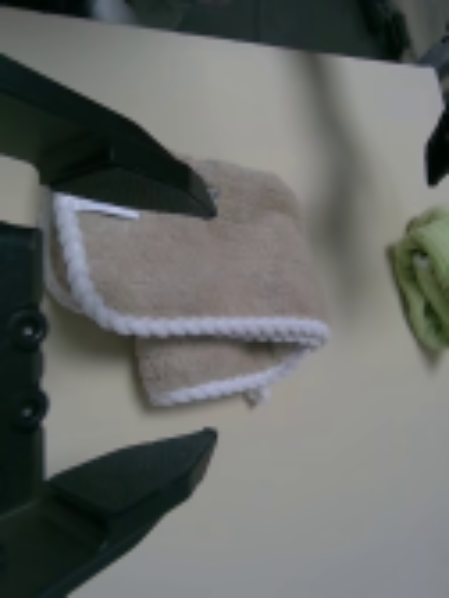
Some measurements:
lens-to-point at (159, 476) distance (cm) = 9.2
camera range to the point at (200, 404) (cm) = 25.5
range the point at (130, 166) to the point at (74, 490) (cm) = 7.4
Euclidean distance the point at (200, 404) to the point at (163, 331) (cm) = 8.4
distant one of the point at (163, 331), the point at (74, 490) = point at (163, 331)
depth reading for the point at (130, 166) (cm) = 8.3
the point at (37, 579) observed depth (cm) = 6.4
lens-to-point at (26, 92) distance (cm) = 6.3
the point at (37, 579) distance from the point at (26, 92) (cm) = 8.5
